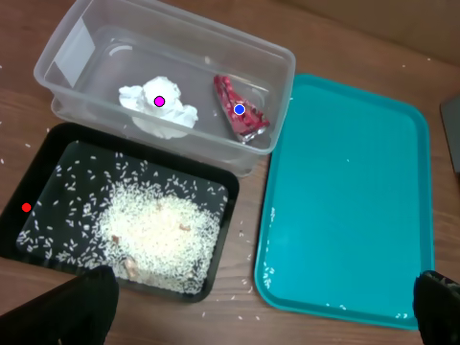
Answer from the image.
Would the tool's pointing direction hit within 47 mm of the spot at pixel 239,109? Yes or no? No
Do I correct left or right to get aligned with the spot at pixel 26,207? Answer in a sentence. I'd say left.
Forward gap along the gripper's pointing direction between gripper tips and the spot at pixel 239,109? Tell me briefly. Around 435 mm to go.
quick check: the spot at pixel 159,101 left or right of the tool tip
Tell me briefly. Confirmed: left.
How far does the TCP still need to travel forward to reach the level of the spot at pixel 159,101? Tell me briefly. 392 mm more.
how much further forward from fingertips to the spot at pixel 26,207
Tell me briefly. Around 266 mm to go.
